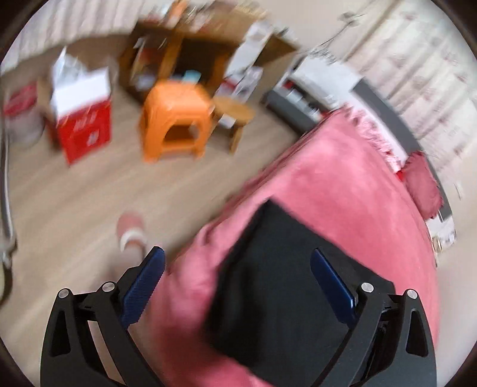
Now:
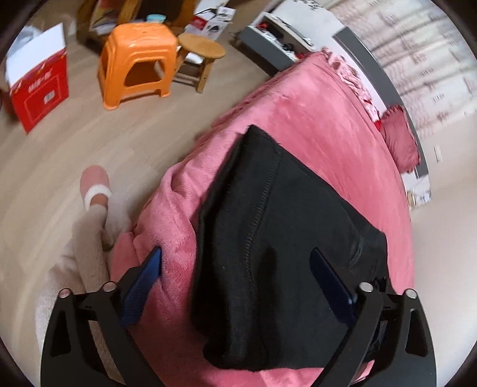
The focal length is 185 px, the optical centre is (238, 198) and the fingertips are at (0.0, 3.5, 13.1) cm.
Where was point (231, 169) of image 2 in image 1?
[252, 231]
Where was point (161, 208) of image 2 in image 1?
[192, 257]
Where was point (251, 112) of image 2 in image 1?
[272, 183]
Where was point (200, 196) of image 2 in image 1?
[225, 250]
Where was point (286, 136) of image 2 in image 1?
[300, 204]
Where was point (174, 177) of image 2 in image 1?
[207, 235]
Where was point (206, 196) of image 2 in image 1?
[231, 251]
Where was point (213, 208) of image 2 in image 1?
[234, 259]
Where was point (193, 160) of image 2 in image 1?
[223, 224]
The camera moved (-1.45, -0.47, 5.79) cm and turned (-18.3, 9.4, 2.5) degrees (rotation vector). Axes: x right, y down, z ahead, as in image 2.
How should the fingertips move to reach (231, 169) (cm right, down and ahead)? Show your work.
Same point in image 1: (252, 231)
Lens distortion: too large to triangulate
Depth by eye ≈ 16.4 cm
Right of the camera = (x − centre x) × depth ÷ focal length = (231 − 238) × 16.4 ÷ 185 = -0.6 cm
Down from the camera = (y − centre y) × depth ÷ focal length = (169 − 198) × 16.4 ÷ 185 = -2.6 cm
From the fingertips = (right, down, depth) − fingertips = (-0.6, -2.6, 16.4) − (0.0, 3.5, 13.1) = (-0.6, -6.1, 3.3) cm
Is that point where the fingertips would close? no
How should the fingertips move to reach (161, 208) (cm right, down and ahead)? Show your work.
Same point in image 1: (192, 257)
Lens distortion: too large to triangulate
Depth by eye ≈ 13.8 cm
Right of the camera ≈ -6.2 cm
Down from the camera ≈ 0.8 cm
From the fingertips = (right, down, depth) − fingertips = (-6.2, 0.8, 13.8) − (0.0, 3.5, 13.1) = (-6.2, -2.7, 0.7) cm
Is that point where the fingertips would close? no
